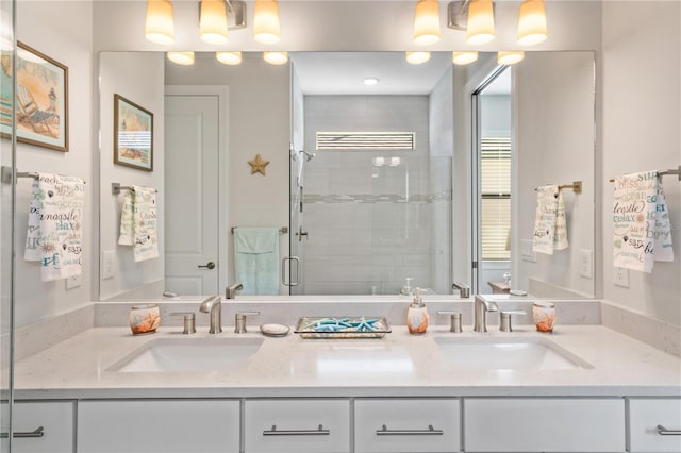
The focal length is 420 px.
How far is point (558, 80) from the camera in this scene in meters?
1.83

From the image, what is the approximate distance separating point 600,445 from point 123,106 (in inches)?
82.3

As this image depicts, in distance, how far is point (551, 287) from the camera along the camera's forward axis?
1818 millimetres

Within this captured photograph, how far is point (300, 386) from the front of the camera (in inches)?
44.0

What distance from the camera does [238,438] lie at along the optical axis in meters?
1.13

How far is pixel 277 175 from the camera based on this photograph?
1837 mm

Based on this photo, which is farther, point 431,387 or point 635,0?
point 635,0

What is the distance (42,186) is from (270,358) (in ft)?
3.01

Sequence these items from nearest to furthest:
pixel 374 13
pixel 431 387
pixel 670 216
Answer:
pixel 431 387
pixel 670 216
pixel 374 13

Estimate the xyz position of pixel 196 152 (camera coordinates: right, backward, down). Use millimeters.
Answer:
(-622, -1801, -319)

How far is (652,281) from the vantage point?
1.47 meters

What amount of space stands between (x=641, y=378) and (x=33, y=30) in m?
2.17

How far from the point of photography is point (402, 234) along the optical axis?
1892mm

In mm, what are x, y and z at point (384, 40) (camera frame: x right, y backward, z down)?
(191, -1807, -804)

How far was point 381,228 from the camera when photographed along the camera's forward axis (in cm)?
189

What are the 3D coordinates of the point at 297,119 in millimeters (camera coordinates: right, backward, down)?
(-190, -1840, -471)

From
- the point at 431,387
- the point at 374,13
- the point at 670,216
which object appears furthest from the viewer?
the point at 374,13

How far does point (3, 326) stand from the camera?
815 millimetres

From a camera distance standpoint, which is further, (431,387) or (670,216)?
(670,216)

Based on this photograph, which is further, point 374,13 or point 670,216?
point 374,13

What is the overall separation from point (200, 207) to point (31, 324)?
0.73 m

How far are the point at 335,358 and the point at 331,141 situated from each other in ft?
3.15

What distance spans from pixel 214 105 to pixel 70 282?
91 cm
